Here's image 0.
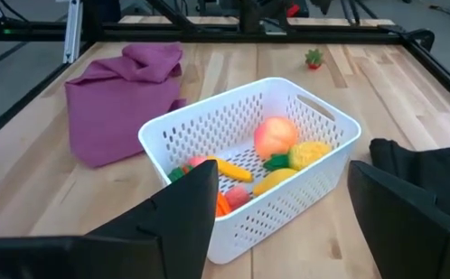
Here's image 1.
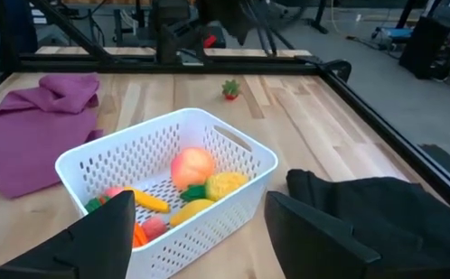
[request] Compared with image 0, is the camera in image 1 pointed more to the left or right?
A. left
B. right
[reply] B.
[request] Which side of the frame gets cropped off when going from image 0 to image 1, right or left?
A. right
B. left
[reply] B.
